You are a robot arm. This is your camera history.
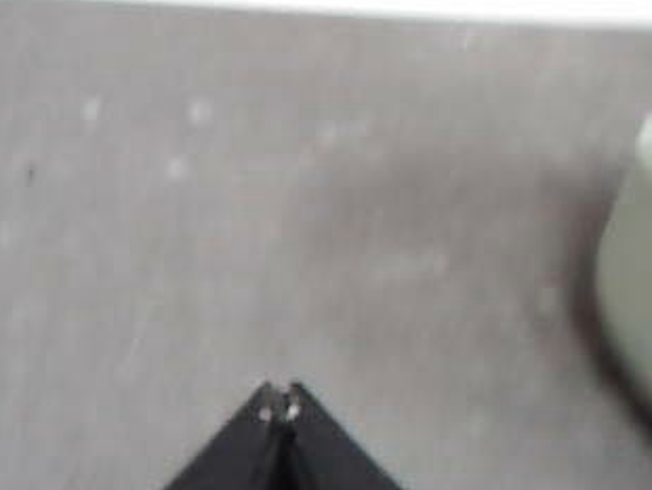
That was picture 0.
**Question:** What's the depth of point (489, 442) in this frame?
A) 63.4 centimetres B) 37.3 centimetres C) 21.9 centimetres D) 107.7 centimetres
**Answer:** B

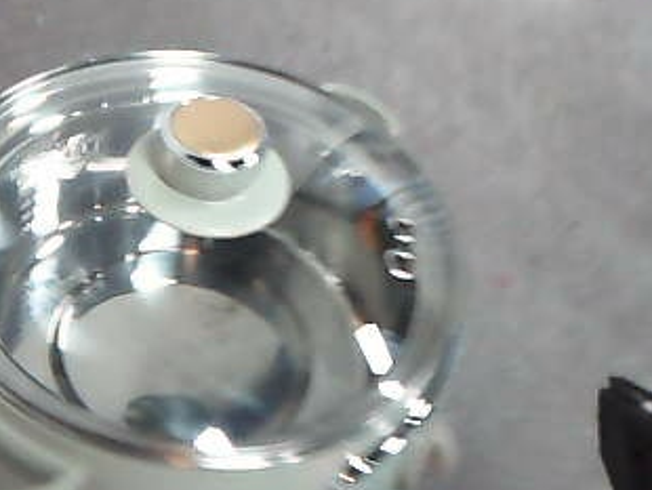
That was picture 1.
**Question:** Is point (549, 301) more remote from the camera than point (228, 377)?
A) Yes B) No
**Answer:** A

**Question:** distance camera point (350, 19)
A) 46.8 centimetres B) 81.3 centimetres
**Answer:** B

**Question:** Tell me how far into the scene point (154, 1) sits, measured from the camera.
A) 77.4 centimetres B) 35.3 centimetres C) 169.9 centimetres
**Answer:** A

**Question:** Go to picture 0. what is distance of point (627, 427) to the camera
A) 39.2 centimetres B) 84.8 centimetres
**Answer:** A

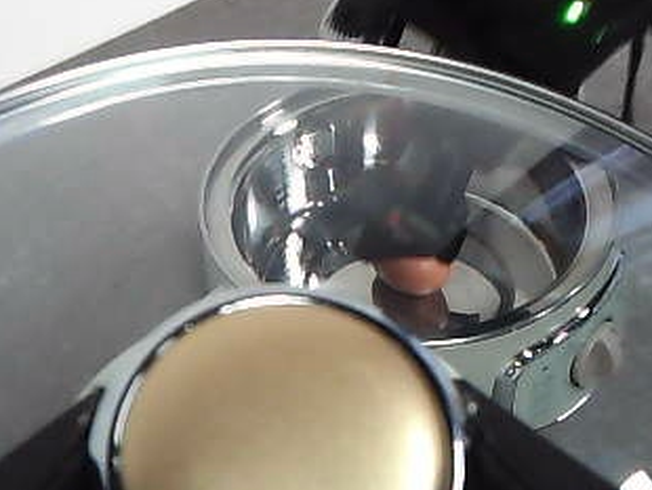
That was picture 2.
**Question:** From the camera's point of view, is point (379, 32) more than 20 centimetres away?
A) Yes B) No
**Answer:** A

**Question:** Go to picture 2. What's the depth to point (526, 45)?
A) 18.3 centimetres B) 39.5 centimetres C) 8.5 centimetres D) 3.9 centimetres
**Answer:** B

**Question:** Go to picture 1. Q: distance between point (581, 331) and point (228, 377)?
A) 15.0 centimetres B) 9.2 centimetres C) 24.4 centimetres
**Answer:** C

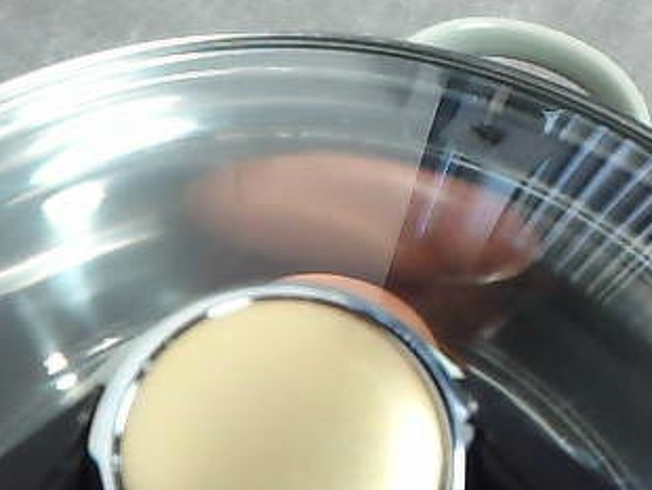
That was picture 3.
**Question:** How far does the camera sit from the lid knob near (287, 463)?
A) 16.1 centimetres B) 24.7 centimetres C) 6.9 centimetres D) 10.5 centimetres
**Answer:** D

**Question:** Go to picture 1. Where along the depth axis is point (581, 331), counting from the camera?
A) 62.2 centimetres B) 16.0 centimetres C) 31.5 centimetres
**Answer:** A

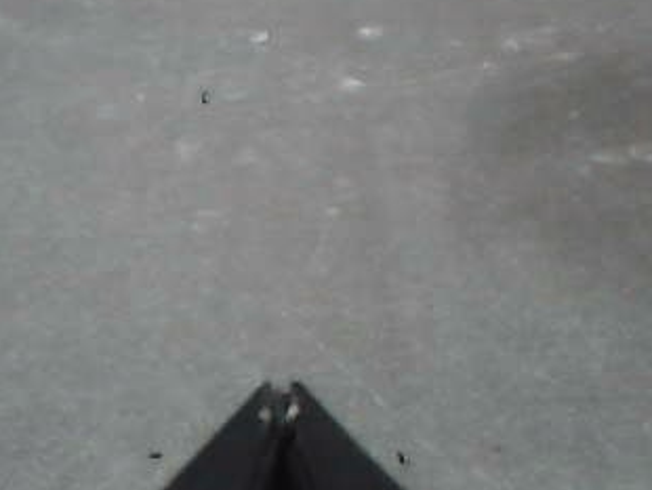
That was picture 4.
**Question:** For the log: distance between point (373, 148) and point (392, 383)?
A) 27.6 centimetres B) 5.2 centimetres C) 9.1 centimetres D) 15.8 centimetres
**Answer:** D

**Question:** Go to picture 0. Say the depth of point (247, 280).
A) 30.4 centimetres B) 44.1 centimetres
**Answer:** B

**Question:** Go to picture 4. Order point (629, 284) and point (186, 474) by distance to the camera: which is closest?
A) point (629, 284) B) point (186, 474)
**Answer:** B

